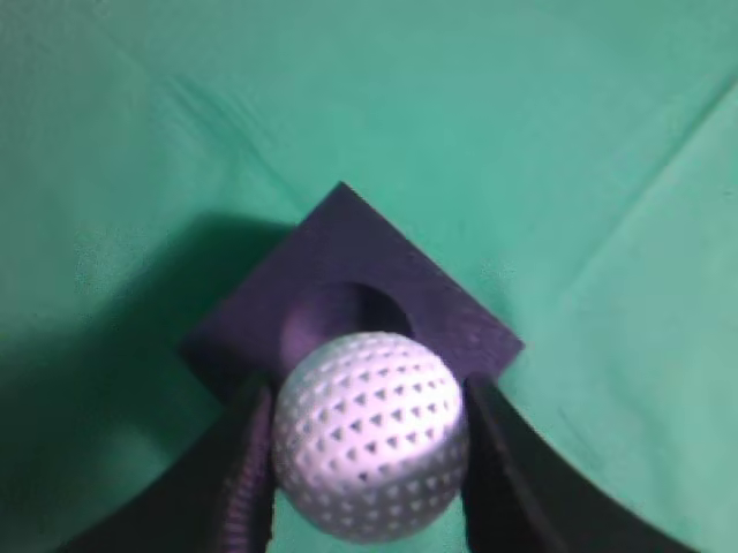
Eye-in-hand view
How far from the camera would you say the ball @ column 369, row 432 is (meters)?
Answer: I'd estimate 0.10 meters.
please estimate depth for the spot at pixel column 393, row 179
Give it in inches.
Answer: Estimated at 11 inches.
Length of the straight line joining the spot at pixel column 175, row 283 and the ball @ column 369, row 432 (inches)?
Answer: Somewhere around 8 inches.
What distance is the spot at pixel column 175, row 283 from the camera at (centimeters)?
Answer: 28 centimeters, roughly.
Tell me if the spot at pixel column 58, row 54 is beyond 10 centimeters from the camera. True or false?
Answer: true
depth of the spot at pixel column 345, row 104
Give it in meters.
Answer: Close to 0.30 meters.
